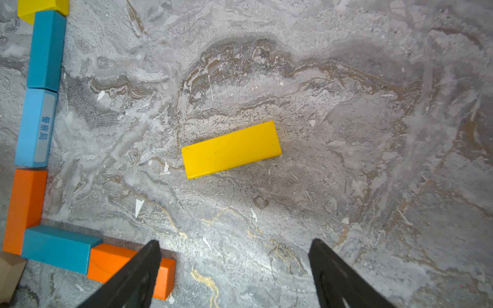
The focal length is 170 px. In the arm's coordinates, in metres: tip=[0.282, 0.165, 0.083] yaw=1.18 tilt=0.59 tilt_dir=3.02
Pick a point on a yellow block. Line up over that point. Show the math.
Yellow block: pixel (250, 144)
Spot straight below the gripper: (251, 216)
Error right in the image ≈ 0.001 m
Error up in the image ≈ 0.063 m
Image right, in the arm's axes = (cos(yaw), sin(yaw)) = (cos(1.18), sin(1.18)) = (0.381, 0.925)
Image up, in the arm's axes = (-sin(yaw), cos(yaw)) = (-0.925, 0.381)
Move = error right * image right + error up * image up = 0.001 * (0.381, 0.925) + 0.063 * (-0.925, 0.381) = (-0.058, 0.025) m
Goal = tip + move = (0.282, 0.165) + (-0.058, 0.025) = (0.224, 0.190) m
Length of the move = sqrt((-0.058)^2 + 0.025^2) = 0.063 m
Lined up to begin with (within 0.02 m)? 0.063 >= 0.02, so no
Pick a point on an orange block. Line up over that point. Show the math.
Orange block: pixel (108, 258)
Spot straight below the gripper: (251, 216)
Error right in the image ≈ -0.144 m
Error up in the image ≈ -0.043 m
Image right, in the arm's axes = (cos(yaw), sin(yaw)) = (cos(1.18), sin(1.18)) = (0.381, 0.925)
Image up, in the arm's axes = (-sin(yaw), cos(yaw)) = (-0.925, 0.381)
Move = error right * image right + error up * image up = -0.144 * (0.381, 0.925) + (-0.043) * (-0.925, 0.381) = (-0.015, -0.150) m
Goal = tip + move = (0.282, 0.165) + (-0.015, -0.150) = (0.267, 0.015) m
Length of the move = sqrt((-0.015)^2 + (-0.150)^2) = 0.151 m
Lined up to begin with (within 0.02 m)? 0.151 >= 0.02, so no
